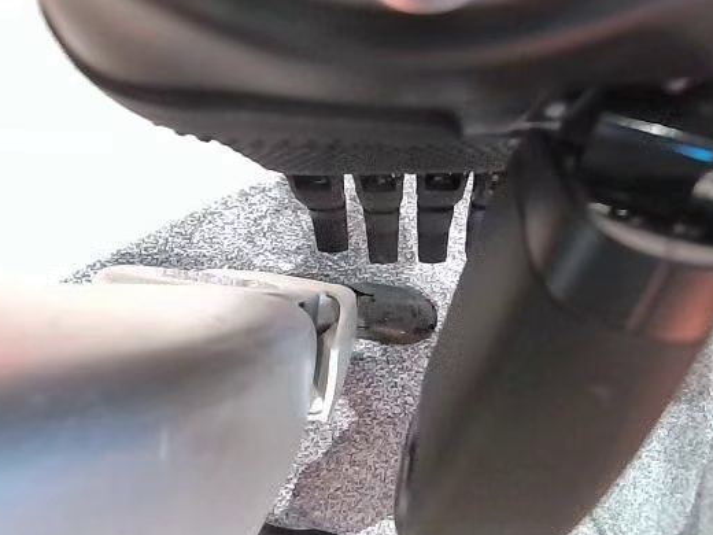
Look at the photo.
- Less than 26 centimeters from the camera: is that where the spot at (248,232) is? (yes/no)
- No.
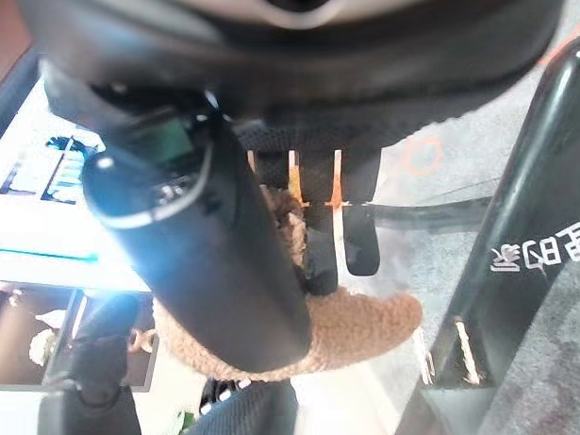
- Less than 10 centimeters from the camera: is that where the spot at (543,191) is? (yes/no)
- No.
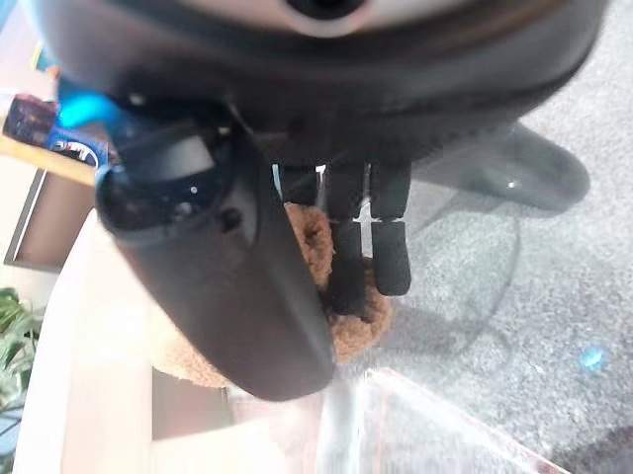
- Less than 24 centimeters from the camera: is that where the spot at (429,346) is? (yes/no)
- No.
